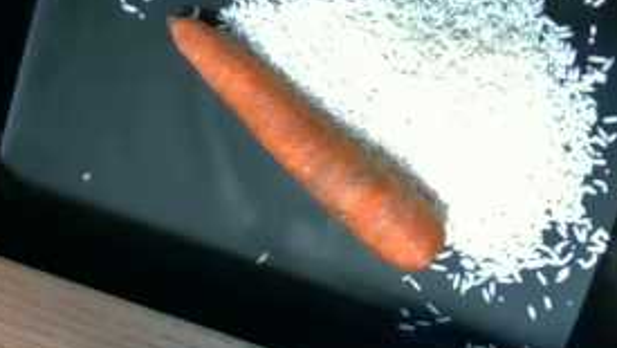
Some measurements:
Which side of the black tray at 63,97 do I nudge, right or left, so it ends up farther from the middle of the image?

right

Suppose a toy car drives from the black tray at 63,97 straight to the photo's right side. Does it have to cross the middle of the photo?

yes

